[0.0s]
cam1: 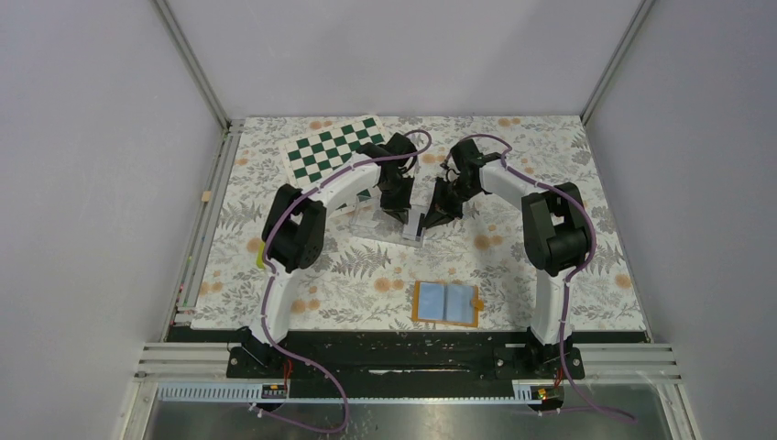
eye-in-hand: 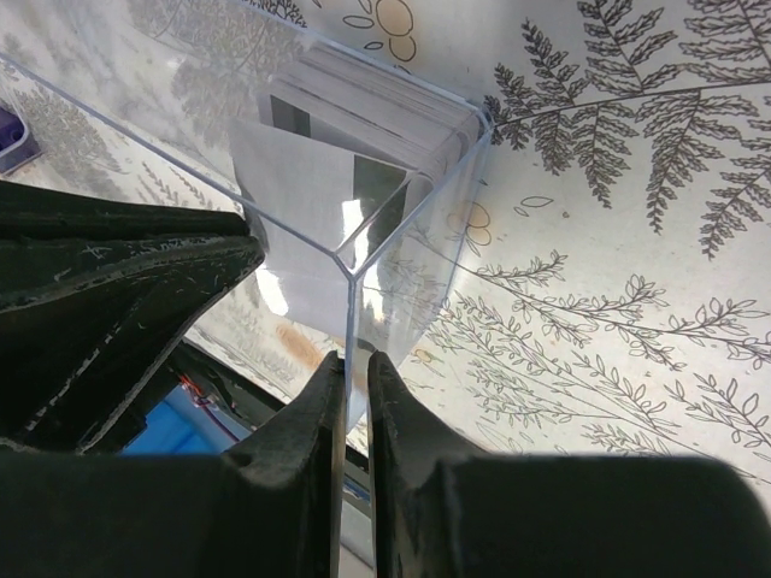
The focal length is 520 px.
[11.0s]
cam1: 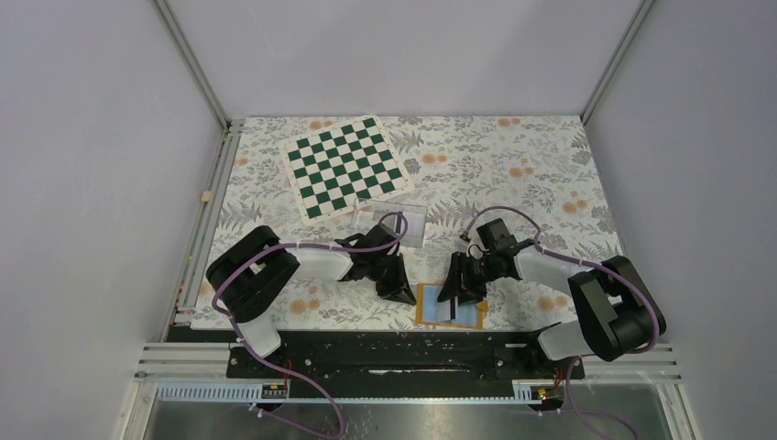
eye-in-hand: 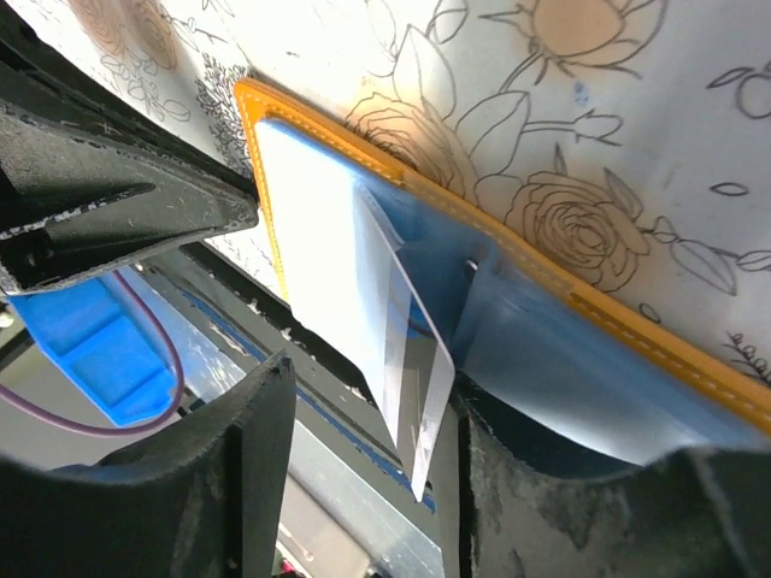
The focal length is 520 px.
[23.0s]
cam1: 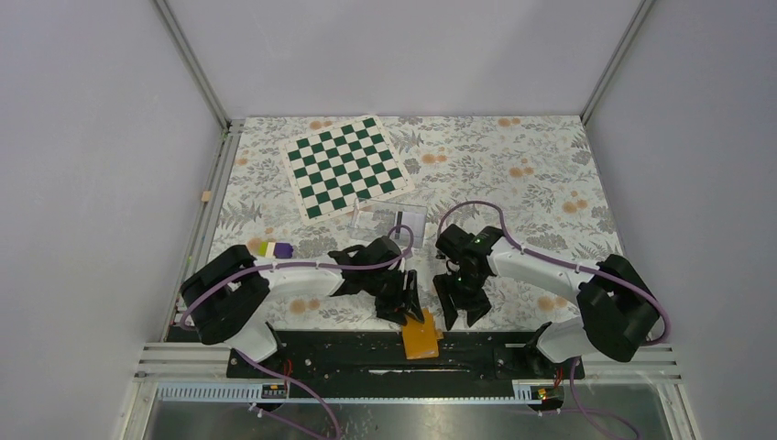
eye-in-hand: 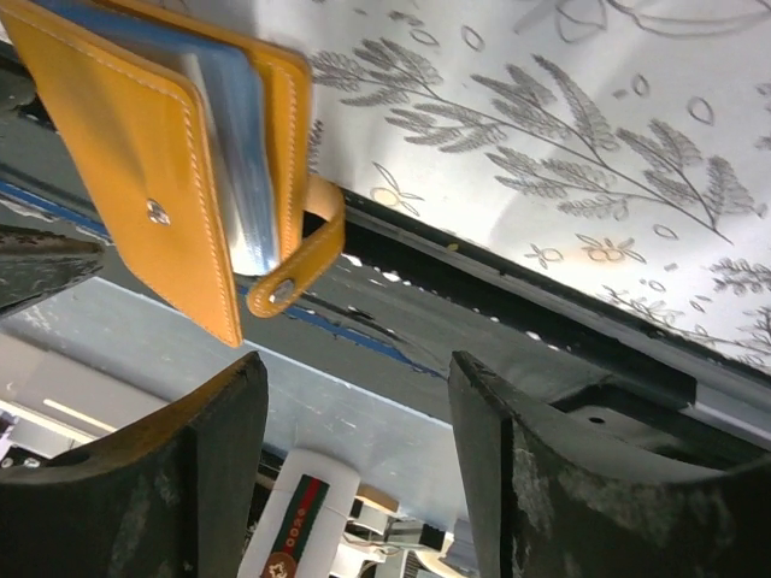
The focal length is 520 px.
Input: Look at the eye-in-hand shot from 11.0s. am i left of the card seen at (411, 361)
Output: Yes
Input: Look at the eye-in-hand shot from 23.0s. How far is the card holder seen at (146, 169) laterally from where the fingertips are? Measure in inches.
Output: Approximately 2.2 inches to the left.
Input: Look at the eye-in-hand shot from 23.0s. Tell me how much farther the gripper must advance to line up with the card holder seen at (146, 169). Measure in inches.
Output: I'd say 1.2 inches.
